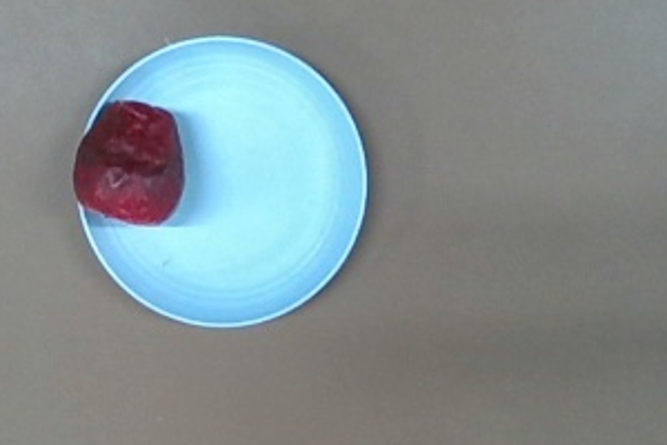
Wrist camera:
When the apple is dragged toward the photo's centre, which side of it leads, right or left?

Right

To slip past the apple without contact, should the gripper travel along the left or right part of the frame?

Right

